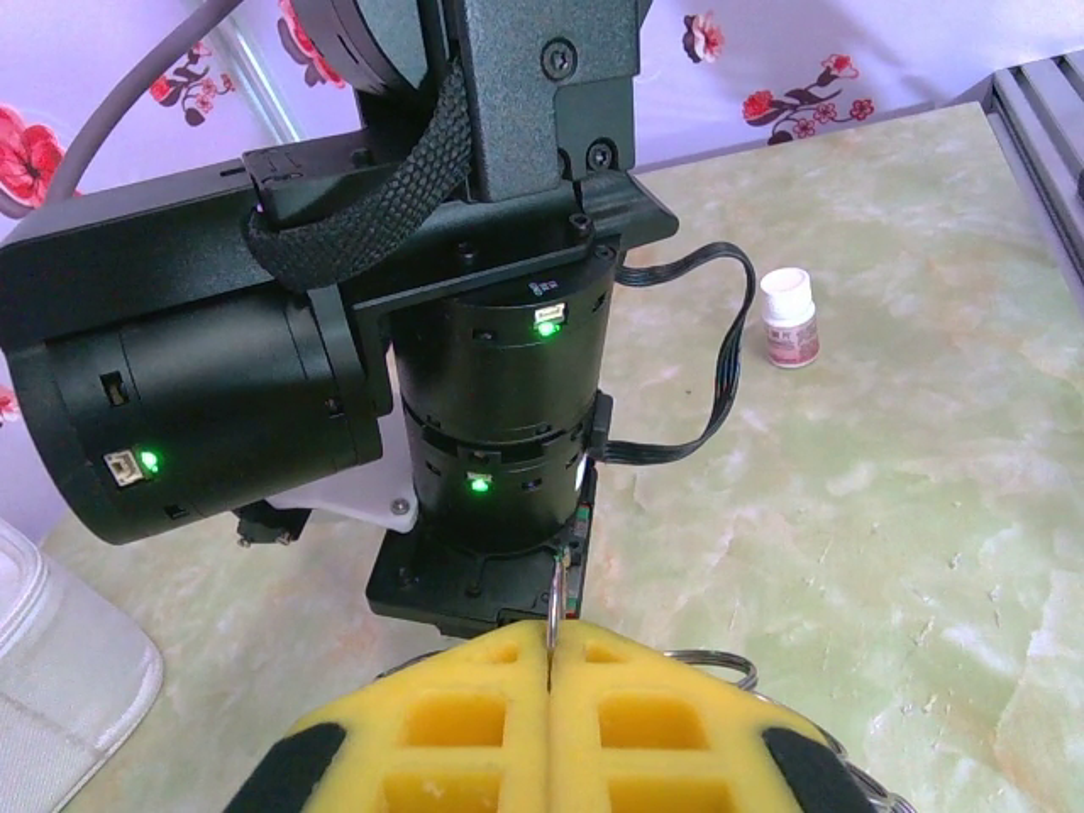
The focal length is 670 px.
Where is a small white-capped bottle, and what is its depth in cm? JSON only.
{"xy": [788, 309], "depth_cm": 35.6}
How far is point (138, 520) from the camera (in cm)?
13.0
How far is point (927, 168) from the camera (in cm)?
49.1
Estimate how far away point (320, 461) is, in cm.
14.0
